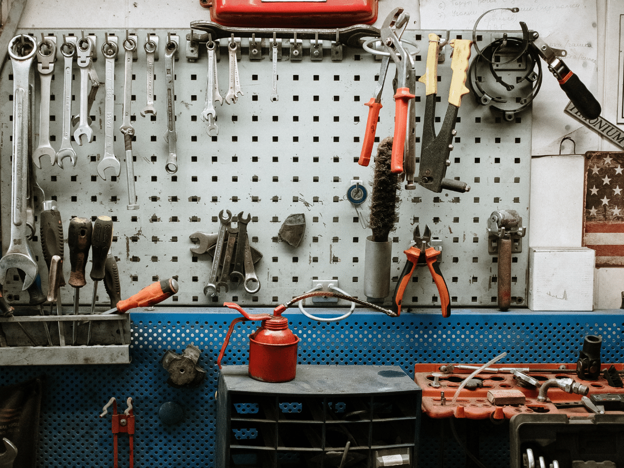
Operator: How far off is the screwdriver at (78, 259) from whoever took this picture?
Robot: 114 cm.
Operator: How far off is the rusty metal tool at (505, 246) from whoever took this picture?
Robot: 126 cm.
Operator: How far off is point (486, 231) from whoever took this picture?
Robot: 130 cm.
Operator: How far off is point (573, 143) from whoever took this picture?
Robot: 132 cm.
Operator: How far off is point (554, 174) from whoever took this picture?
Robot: 131 cm.
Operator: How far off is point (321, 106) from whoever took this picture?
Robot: 128 cm.
